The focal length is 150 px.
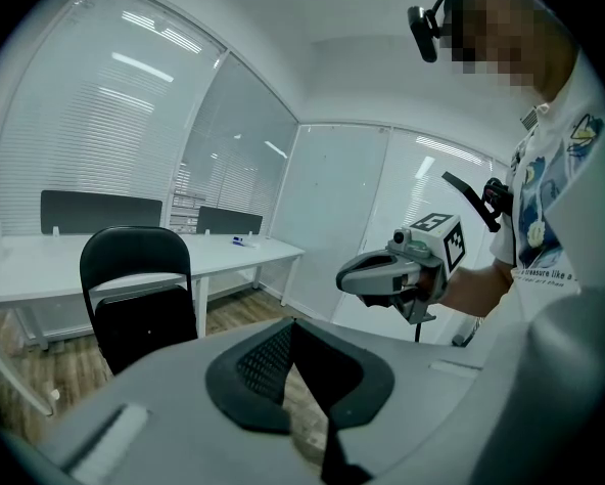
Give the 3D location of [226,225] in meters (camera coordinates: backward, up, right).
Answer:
(-1.334, 0.161, -0.708)

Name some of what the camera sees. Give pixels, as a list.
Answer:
- chair (140, 297)

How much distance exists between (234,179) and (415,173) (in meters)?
1.719

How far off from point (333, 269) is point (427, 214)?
3.553ft

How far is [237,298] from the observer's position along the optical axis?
169.1 cm

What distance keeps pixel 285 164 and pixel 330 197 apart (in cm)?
75.9

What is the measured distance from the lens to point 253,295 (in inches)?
73.49

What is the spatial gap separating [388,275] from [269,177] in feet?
5.818

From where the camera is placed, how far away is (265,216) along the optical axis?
1.826 m

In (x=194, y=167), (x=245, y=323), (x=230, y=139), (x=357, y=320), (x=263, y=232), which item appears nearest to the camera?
(x=194, y=167)

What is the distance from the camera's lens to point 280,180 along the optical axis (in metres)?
1.863

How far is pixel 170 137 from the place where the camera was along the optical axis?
70.8 centimetres

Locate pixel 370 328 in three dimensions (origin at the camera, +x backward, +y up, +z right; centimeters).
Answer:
(-146.5, -92.0, 74.1)

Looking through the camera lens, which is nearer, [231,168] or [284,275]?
[231,168]

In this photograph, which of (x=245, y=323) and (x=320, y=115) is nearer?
(x=245, y=323)

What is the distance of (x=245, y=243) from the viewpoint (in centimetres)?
121.7

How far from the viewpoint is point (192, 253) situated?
0.783m

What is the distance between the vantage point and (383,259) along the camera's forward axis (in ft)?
0.668
